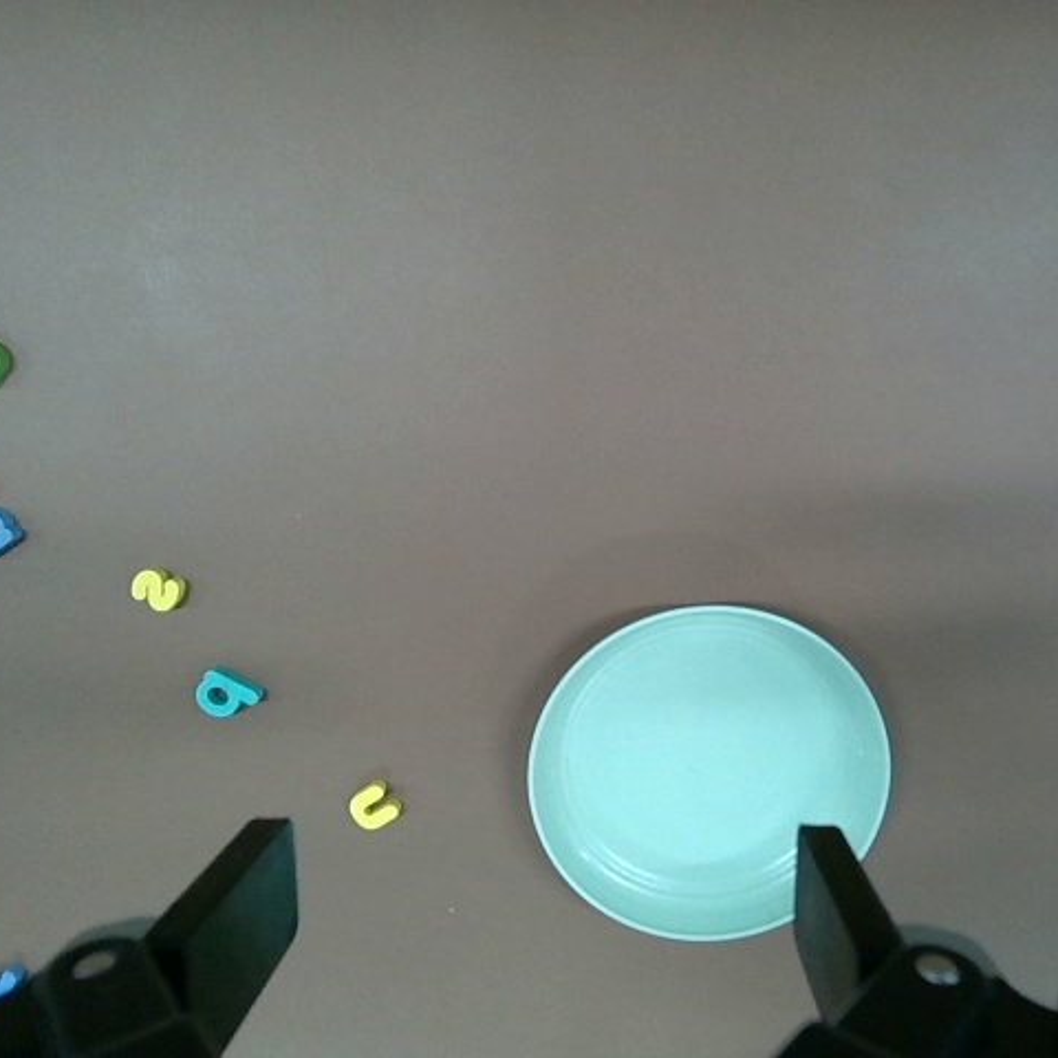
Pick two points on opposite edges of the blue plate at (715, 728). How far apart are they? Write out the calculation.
Physical size ~ 19.7 cm
Opposite edges: (576, 888), (836, 652)
Size in pixels = sqrt((836 - 576)**2 + (888 - 652)**2) = 351 px
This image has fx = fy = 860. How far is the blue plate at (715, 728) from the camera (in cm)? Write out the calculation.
Depth = focal length * physical size / size in pixels = 860 * 19.7 / 351 = 48.3 cm
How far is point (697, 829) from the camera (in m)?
0.492
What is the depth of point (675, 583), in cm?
46.7
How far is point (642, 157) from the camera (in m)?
0.425
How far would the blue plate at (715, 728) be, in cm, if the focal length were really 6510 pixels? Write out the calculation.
Depth = focal length * physical size / size in pixels = 6510 * 19.7 / 351 = 365.4 cm
